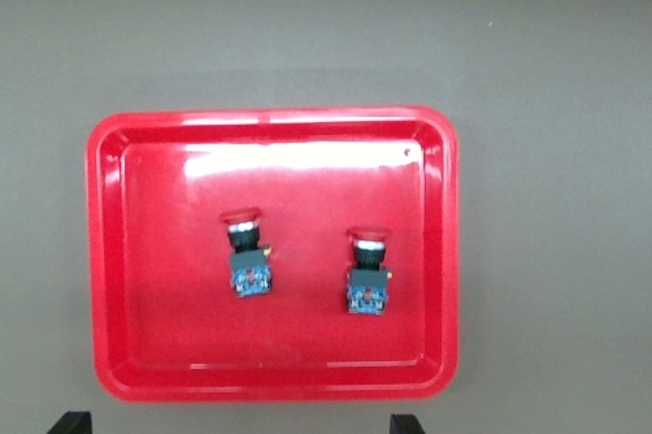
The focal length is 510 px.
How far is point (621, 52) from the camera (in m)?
0.462
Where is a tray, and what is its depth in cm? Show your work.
Pixel: (108, 254)
Edge pixels: (89, 257), (457, 252)
Apparent size = √((457 − 89)² + (257 − 252)²) = 368 px
True size ≈ 33.1 cm
Distance = focal length × true size ÷ apparent size = 510 × 33.1 ÷ 368 = 45.9 cm
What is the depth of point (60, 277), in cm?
48.6
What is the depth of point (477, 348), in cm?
48.2
